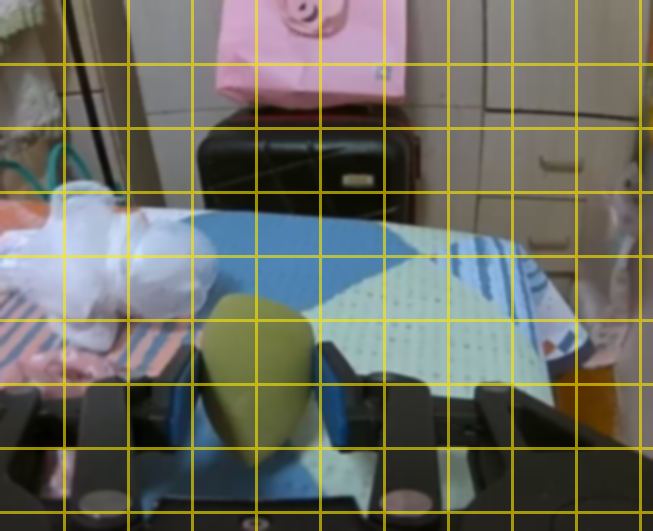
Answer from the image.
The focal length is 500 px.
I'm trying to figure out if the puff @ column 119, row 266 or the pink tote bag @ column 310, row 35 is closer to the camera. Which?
The puff sits closer.

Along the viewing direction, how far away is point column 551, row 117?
It's 35.7 in away.

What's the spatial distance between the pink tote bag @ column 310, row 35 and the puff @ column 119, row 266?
The distance is about 26.5 in.

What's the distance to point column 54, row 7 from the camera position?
It's roughly 38.9 in from the lens.

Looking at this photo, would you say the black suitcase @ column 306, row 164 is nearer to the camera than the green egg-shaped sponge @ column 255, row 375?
nope

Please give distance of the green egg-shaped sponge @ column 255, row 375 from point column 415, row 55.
Looks like 34.2 in.

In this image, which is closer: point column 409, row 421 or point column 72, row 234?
Point column 409, row 421 is closer.

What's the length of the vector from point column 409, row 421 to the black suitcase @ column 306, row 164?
About 28.4 in apart.

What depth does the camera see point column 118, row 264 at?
I'd say 8.1 in.

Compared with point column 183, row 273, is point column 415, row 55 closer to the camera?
nope

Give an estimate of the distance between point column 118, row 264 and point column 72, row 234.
Around 1.0 in, point to point.

